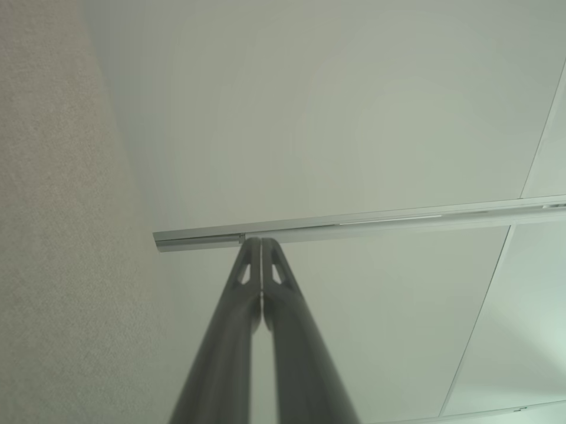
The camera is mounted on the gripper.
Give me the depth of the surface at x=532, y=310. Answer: Roughly 102.2 cm.
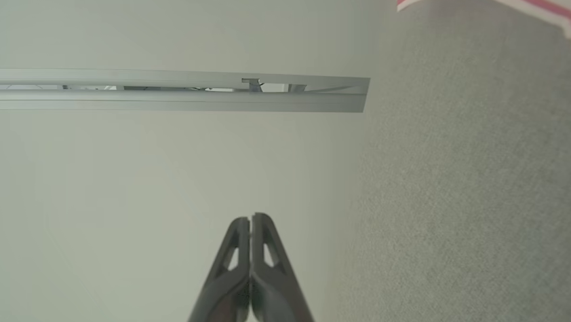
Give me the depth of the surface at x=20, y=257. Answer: Roughly 76.2 cm.
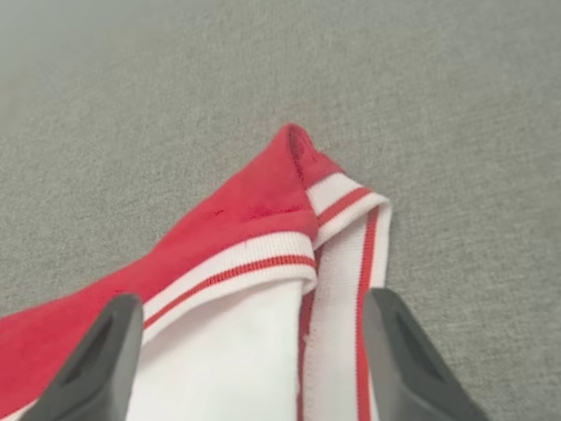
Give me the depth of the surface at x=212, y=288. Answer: Roughly 14.9 cm.
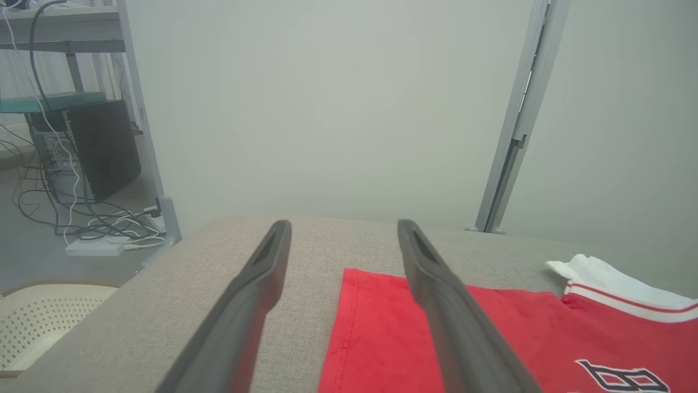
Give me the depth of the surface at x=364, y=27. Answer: Roughly 58.3 cm.
